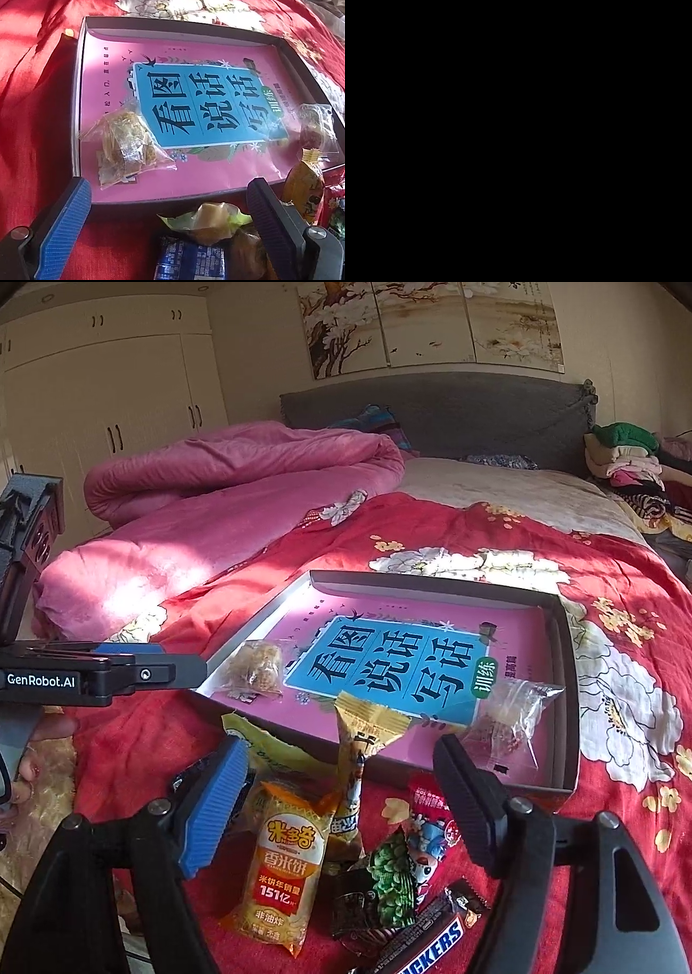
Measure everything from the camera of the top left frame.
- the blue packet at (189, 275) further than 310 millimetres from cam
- No.
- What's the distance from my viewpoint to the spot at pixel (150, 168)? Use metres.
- It's about 0.204 metres away.
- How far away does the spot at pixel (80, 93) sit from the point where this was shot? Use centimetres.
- Roughly 23.9 centimetres.
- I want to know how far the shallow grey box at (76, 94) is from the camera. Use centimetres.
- Approximately 21.6 centimetres.
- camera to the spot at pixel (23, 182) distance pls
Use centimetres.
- Close to 17.1 centimetres.
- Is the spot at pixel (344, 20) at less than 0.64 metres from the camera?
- No.
